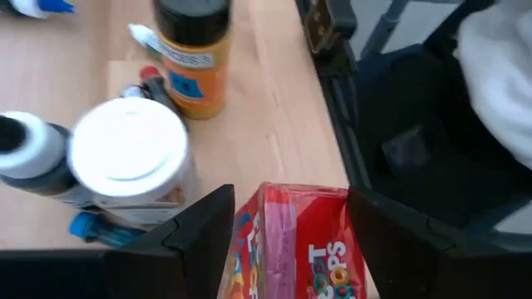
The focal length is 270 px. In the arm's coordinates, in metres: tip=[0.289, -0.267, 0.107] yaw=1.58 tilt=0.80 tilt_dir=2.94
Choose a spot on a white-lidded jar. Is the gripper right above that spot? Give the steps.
White-lidded jar: pixel (129, 154)
Spot straight below the gripper: (293, 198)
Offset right in the image ~ -0.069 m
Offset up in the image ~ 0.020 m
Image right, in the arm's axes = (cos(yaw), sin(yaw)) = (cos(1.58), sin(1.58)) = (-0.009, 1.000)
Image up, in the arm's axes = (-sin(yaw), cos(yaw)) = (-1.000, -0.009)
Move = offset right * image right + offset up * image up = -0.069 * (-0.009, 1.000) + 0.020 * (-1.000, -0.009) = (-0.019, -0.069) m
Target = tip + move = (0.289, -0.267) + (-0.019, -0.069) = (0.270, -0.336) m
Length of the move = sqrt((-0.019)**2 + (-0.069)**2) = 0.072 m
Lined up (within 0.02 m)? 0.072 >= 0.02, so no
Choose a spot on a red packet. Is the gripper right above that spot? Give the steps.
Red packet: pixel (290, 241)
Spot straight below the gripper: (293, 198)
Offset right in the image ~ -0.003 m
Offset up in the image ~ -0.017 m
Image right, in the arm's axes = (cos(yaw), sin(yaw)) = (cos(1.58), sin(1.58)) = (-0.009, 1.000)
Image up, in the arm's axes = (-sin(yaw), cos(yaw)) = (-1.000, -0.009)
Move = offset right * image right + offset up * image up = -0.003 * (-0.009, 1.000) + (-0.017) * (-1.000, -0.009) = (0.017, -0.003) m
Target = tip + move = (0.289, -0.267) + (0.017, -0.003) = (0.306, -0.270) m
Length of the move = sqrt(0.017**2 + (-0.003)**2) = 0.017 m
Lined up (within 0.02 m)? 0.017 < 0.02, so yes
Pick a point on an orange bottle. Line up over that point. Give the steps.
Orange bottle: pixel (193, 61)
Spot straight below the gripper: (293, 198)
Offset right in the image ~ -0.051 m
Offset up in the image ~ 0.093 m
Image right, in the arm's axes = (cos(yaw), sin(yaw)) = (cos(1.58), sin(1.58)) = (-0.009, 1.000)
Image up, in the arm's axes = (-sin(yaw), cos(yaw)) = (-1.000, -0.009)
Move = offset right * image right + offset up * image up = -0.051 * (-0.009, 1.000) + 0.093 * (-1.000, -0.009) = (-0.093, -0.052) m
Target = tip + move = (0.289, -0.267) + (-0.093, -0.052) = (0.196, -0.319) m
Length of the move = sqrt((-0.093)**2 + (-0.052)**2) = 0.107 m
Lined up before the move (within 0.02 m)? 0.107 >= 0.02, so no
